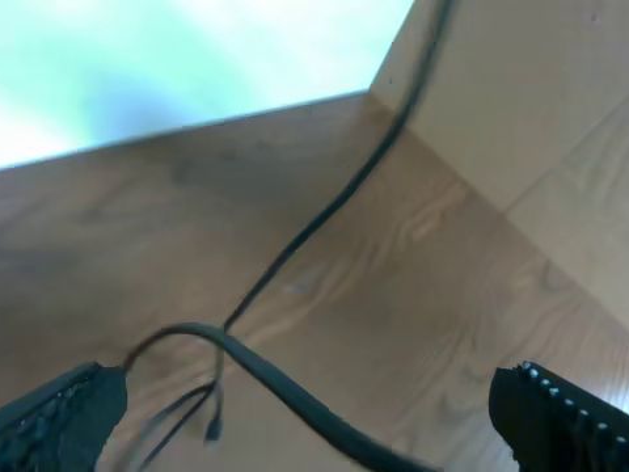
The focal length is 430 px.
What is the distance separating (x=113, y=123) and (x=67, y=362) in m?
0.31

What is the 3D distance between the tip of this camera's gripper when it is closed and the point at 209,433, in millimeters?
360

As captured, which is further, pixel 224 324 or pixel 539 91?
pixel 539 91

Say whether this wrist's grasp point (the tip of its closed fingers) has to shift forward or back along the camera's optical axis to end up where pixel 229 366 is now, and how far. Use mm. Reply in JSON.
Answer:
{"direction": "forward", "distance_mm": 359}

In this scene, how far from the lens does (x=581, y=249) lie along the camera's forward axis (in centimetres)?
80.2

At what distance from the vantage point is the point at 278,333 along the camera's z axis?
1.649 feet

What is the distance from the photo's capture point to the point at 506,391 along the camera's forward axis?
0.09 meters

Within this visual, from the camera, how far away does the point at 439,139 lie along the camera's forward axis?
2.984 feet

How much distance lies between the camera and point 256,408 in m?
0.44

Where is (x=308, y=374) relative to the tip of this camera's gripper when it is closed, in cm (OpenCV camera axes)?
(-0.5, 12.4, 39.0)

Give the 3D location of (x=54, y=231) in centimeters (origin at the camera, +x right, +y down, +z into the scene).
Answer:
(-28.9, -0.5, 46.7)

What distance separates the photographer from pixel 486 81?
0.80 meters

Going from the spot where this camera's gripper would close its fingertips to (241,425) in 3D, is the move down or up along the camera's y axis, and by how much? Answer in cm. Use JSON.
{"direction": "down", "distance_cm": 15.5}

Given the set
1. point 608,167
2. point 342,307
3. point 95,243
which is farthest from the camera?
point 608,167

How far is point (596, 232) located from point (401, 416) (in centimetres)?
54.0

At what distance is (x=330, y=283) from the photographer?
58.1cm

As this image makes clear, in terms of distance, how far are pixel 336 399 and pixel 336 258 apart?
8.01 inches

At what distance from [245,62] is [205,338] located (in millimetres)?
416

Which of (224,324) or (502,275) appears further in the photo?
(502,275)

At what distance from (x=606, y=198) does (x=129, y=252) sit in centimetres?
77.3

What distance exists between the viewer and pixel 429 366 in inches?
22.10

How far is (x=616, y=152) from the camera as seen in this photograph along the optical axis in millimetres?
709

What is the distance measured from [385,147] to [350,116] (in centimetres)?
10.0

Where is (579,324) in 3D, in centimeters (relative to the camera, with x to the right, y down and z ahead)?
(47.0, 15.7, 75.3)

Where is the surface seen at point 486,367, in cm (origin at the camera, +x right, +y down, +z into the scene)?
(24.4, 18.6, 60.2)

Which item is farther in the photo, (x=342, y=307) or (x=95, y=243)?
(x=342, y=307)

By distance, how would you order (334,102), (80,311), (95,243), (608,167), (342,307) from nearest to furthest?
(80,311), (95,243), (342,307), (608,167), (334,102)
